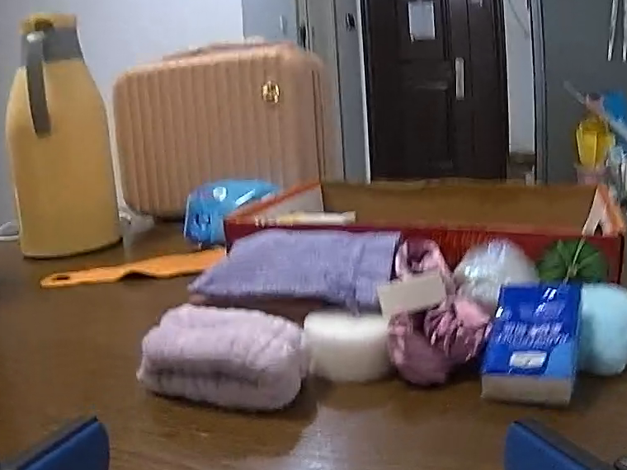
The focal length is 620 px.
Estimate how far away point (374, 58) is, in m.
4.851
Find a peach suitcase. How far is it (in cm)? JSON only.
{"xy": [250, 109], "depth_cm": 78.8}
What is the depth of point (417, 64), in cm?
475.1
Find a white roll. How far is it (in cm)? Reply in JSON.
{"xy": [346, 347], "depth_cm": 36.9}
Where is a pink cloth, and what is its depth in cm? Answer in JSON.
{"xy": [236, 359], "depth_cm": 33.3}
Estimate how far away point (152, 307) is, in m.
0.526
